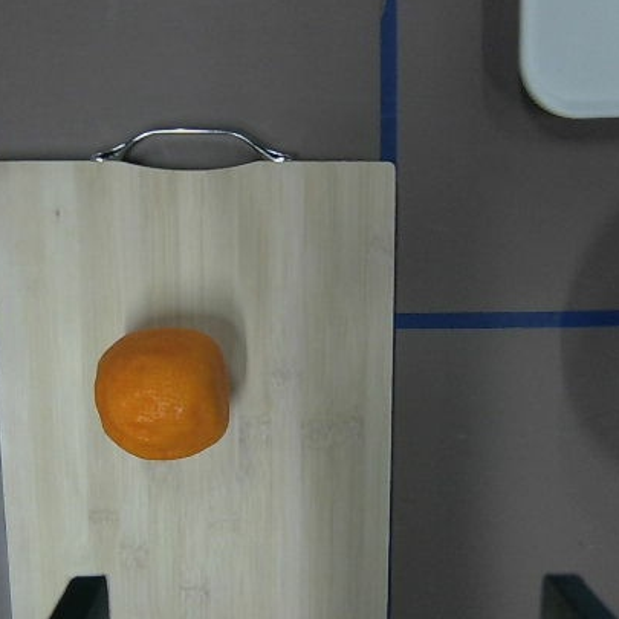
1. What depth does the camera see the orange at? Roughly is fine. Don't use digits.
thirty-four centimetres
2. Ignore everything else; how wide is the orange? Roughly is fine. Don't use digits.
seven centimetres
3. Length of the straight line joining the orange @ (162, 376) and the bamboo cutting board @ (240, 552)? Roughly is fine. Don't use digits.
fourteen centimetres
4. Camera-to-bamboo cutting board range? Roughly is fine. Don't use digits.
forty-two centimetres
